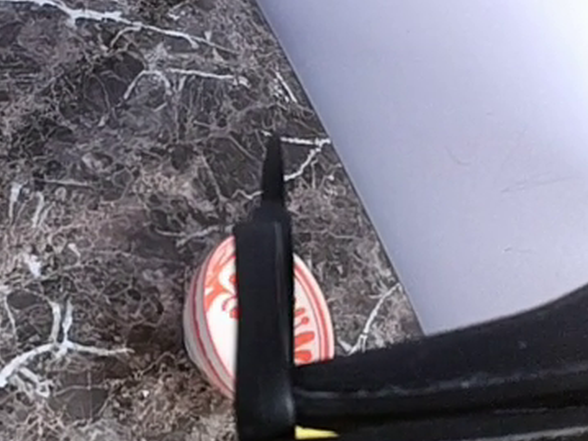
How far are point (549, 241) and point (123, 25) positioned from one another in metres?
0.493

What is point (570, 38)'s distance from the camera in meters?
0.533

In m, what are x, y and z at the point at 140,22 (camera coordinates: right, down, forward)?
(-0.130, -0.169, 0.447)

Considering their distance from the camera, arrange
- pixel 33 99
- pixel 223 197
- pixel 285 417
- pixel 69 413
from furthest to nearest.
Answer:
1. pixel 223 197
2. pixel 33 99
3. pixel 69 413
4. pixel 285 417

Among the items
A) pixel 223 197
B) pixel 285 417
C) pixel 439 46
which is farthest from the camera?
pixel 439 46

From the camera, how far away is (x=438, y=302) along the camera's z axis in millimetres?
677

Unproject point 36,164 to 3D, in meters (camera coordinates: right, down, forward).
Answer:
(-0.157, -0.034, 0.318)

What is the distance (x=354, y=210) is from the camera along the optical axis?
0.596 m

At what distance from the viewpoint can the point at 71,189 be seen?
0.332m

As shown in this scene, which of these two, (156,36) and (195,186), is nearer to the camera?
(195,186)

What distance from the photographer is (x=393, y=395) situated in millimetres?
59

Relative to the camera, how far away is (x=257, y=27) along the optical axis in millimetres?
599

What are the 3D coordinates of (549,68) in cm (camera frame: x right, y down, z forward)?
(27.8, -16.2, 55.2)

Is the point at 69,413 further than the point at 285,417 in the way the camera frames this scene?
Yes

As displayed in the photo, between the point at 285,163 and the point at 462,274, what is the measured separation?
0.884ft

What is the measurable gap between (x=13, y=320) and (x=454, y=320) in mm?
533

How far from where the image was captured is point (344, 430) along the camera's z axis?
0.062m

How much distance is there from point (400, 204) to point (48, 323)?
475 millimetres

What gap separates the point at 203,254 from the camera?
0.400 metres

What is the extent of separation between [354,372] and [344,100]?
2.113 feet

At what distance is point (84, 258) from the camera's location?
1.053ft
